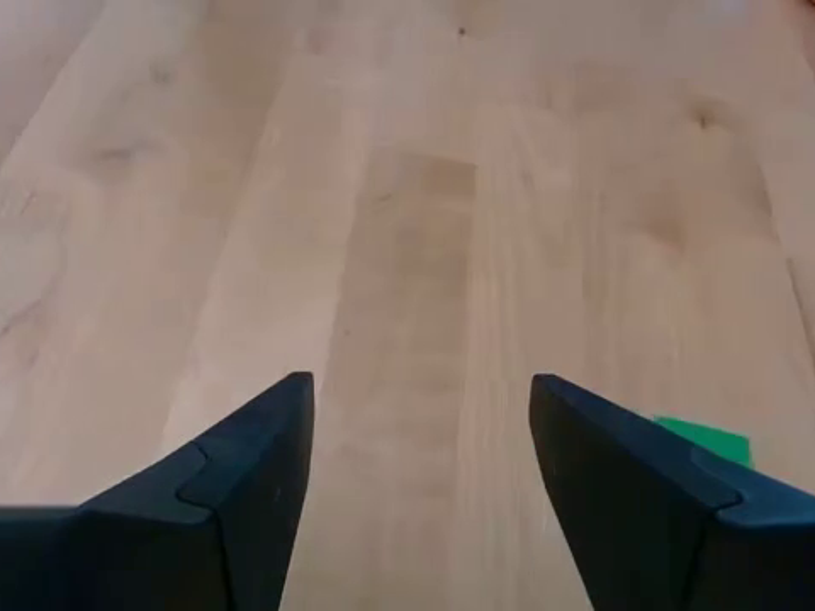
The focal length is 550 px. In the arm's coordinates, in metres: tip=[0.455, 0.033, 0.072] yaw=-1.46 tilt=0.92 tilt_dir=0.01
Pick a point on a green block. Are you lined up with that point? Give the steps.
Green block: at (725, 440)
Where the gripper would land, going straight down: (376, 496)
Offset right in the image: about 0.107 m
Offset up in the image: about 0.014 m
Image right, in the arm's axes = (cos(yaw), sin(yaw)) = (cos(-1.46), sin(-1.46)) = (0.111, -0.994)
Image up, in the arm's axes = (-sin(yaw), cos(yaw)) = (0.994, 0.111)
Move = offset right * image right + offset up * image up = 0.107 * (0.111, -0.994) + 0.014 * (0.994, 0.111) = (0.026, -0.105) m
New position = tip + move = (0.455, 0.033) + (0.026, -0.105) = (0.481, -0.072) m
Length of the move = sqrt(0.026^2 + (-0.105)^2) = 0.108 m
Lined up (within 0.02 m)? 0.108 >= 0.02, so no
